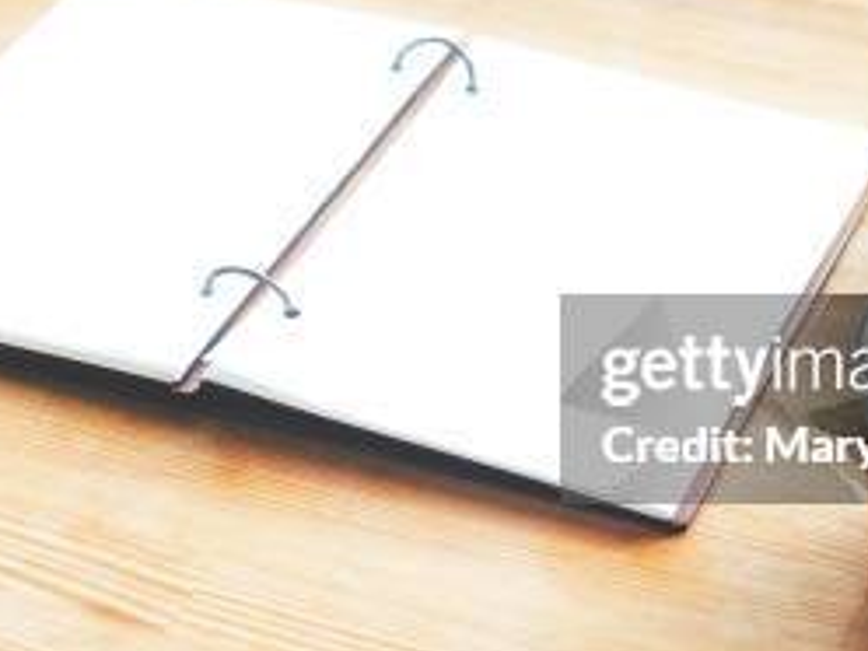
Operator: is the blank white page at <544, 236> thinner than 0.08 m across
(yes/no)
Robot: no
